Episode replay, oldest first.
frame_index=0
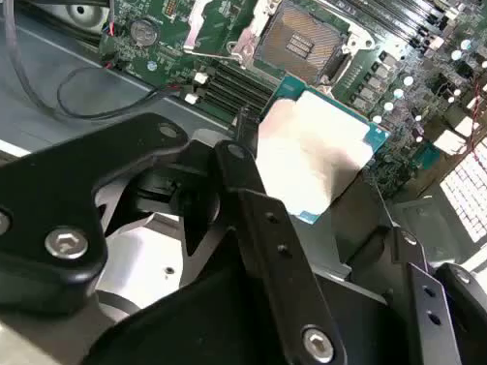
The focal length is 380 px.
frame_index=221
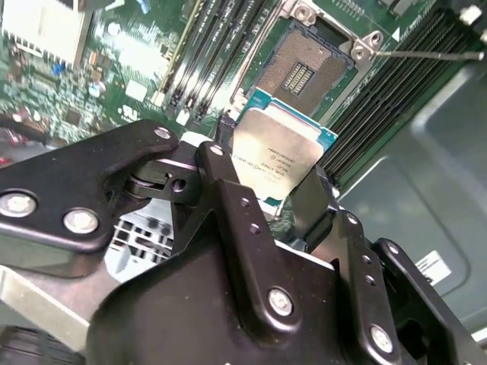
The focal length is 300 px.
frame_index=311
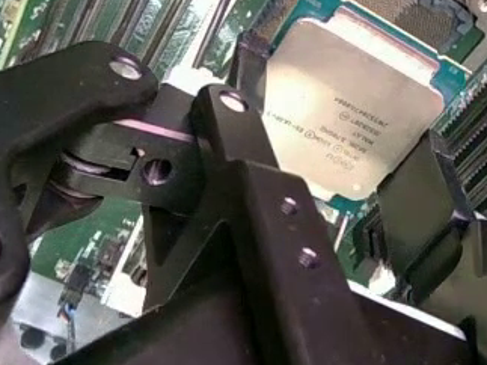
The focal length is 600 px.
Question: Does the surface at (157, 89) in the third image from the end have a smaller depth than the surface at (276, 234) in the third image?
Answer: No.

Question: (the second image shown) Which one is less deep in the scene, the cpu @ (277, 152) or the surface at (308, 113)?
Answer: The cpu @ (277, 152).

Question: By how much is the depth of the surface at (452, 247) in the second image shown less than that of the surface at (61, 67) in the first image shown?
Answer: 14 centimetres.

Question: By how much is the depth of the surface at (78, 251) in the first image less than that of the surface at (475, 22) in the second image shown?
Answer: 11 centimetres.

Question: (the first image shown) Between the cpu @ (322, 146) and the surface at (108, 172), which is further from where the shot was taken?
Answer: The cpu @ (322, 146).

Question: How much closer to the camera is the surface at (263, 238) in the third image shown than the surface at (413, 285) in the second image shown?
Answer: 2 centimetres.

